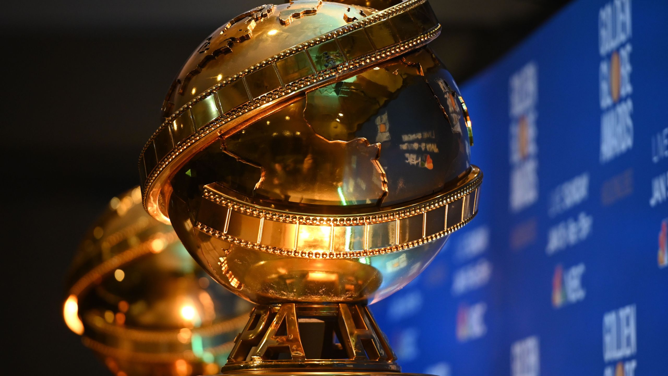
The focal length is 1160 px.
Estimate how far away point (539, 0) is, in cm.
378.4
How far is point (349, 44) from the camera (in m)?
1.646
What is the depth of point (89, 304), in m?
2.586
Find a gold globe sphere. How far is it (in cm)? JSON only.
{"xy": [148, 298], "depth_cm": 253.6}
